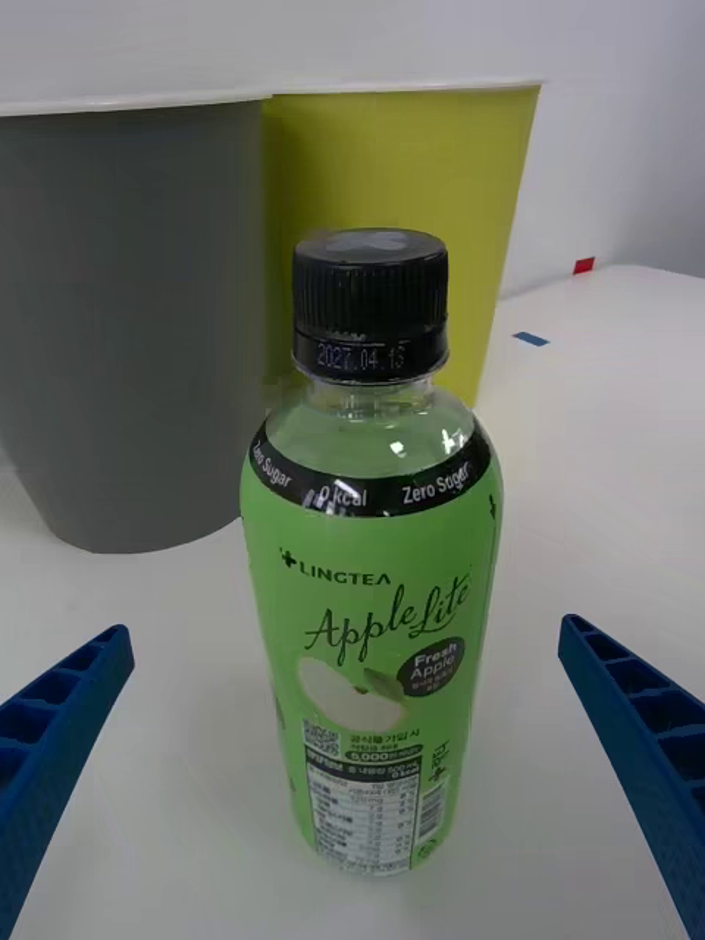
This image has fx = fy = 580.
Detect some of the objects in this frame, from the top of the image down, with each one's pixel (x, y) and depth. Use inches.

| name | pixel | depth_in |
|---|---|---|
| yellow-green bin | [448, 165] | 13.1 |
| blue tape piece | [526, 337] | 23.7 |
| gray bin | [132, 353] | 10.7 |
| green plastic bottle | [372, 500] | 4.4 |

